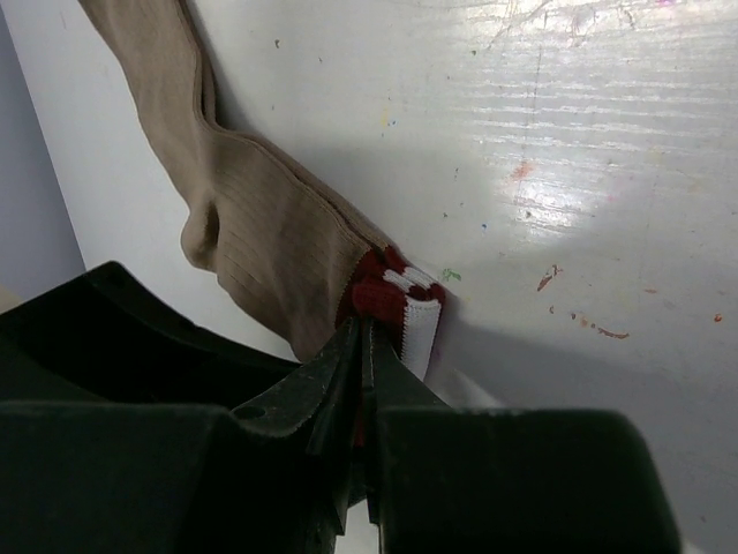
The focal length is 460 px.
the spot at pixel x=238, y=122 rearward offset from the spot at pixel x=299, y=84: 38 millimeters
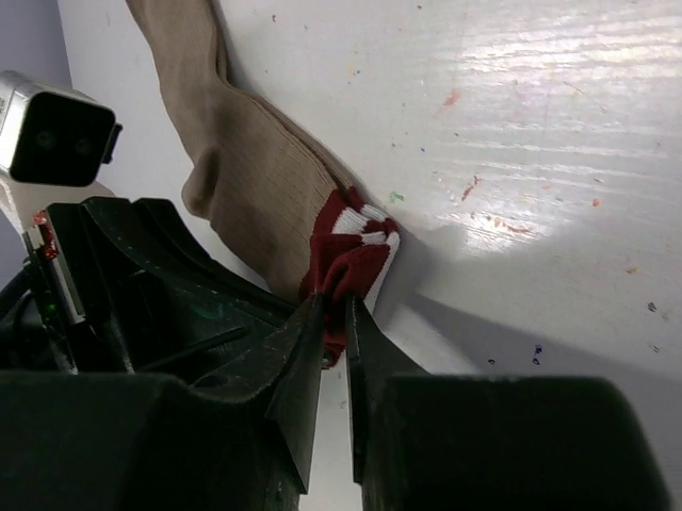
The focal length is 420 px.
the spot at pixel x=457, y=268 rearward offset from the spot at pixel x=591, y=445: 105 millimeters
